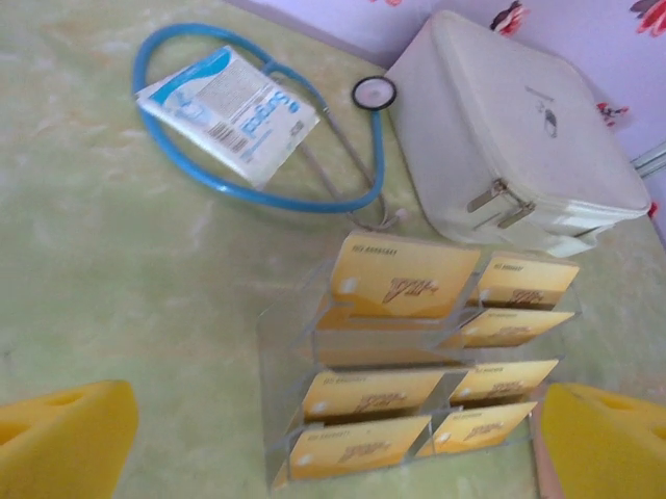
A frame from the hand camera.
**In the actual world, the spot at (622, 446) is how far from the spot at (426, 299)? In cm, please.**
15.9 cm

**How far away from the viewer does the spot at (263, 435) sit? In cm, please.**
24.1 cm

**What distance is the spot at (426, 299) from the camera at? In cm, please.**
22.8 cm

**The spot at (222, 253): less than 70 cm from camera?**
yep

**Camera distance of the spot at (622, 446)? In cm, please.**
6.9 cm

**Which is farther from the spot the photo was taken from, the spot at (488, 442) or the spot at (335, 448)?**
the spot at (488, 442)

